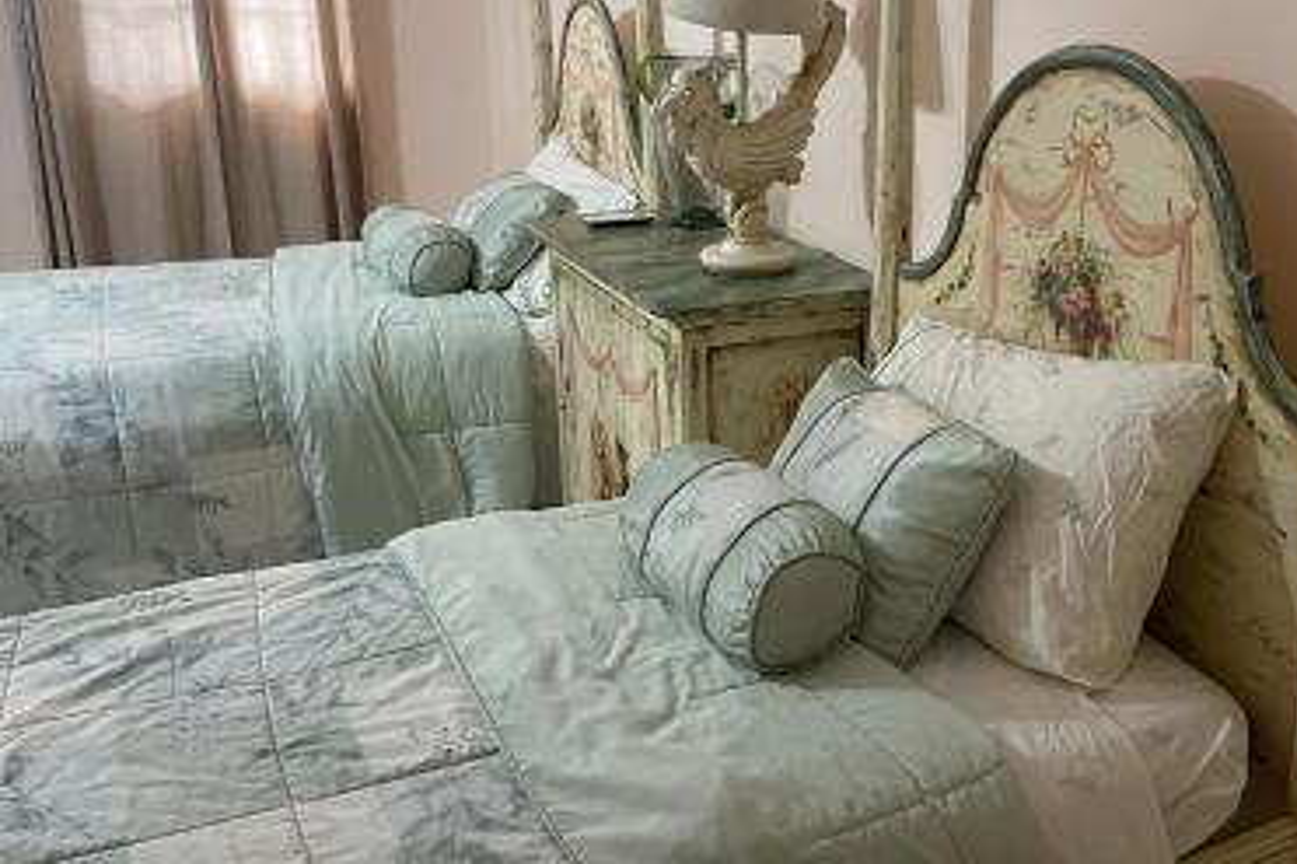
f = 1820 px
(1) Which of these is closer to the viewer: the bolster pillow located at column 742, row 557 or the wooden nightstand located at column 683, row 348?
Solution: The bolster pillow, it seems.
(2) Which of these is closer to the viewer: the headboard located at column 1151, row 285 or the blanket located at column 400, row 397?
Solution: The headboard, it seems.
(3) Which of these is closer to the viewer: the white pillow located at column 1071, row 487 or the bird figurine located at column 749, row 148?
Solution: The white pillow, it seems.
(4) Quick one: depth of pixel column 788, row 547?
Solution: Its depth is about 217 cm.
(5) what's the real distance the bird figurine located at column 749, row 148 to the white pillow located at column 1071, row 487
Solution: It comes to 106 cm.
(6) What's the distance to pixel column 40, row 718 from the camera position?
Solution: 209 cm or so.
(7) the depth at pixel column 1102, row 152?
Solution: Around 239 cm.
